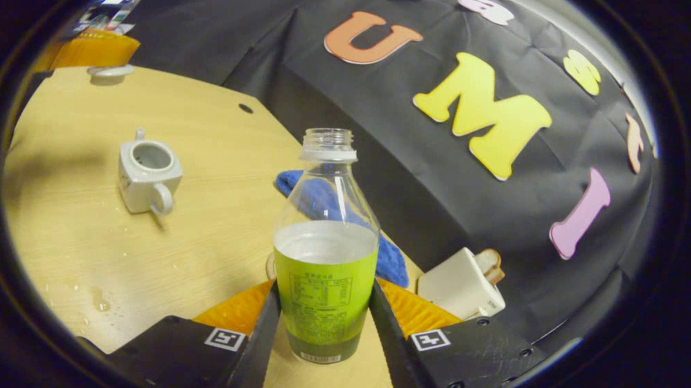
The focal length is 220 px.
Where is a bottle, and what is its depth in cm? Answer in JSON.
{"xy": [325, 240], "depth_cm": 9.7}
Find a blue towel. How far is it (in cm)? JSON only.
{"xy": [319, 196], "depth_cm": 10.4}
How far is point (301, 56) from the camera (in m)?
0.721
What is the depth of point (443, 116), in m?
0.517
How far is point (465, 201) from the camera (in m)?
0.488
